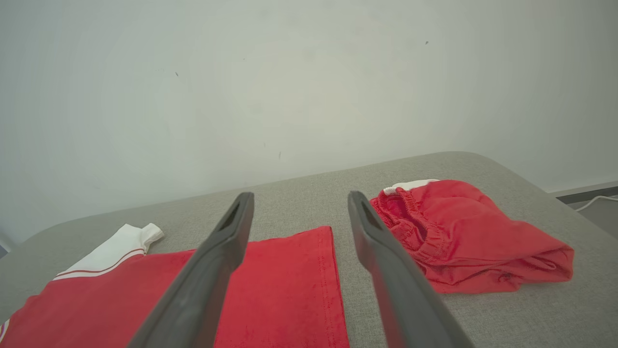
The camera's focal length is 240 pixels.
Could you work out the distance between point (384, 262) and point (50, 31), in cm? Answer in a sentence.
Point (384, 262) and point (50, 31) sit about 80.0 centimetres from each other.
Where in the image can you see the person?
I can't spot any person.
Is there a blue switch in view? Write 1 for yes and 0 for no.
0
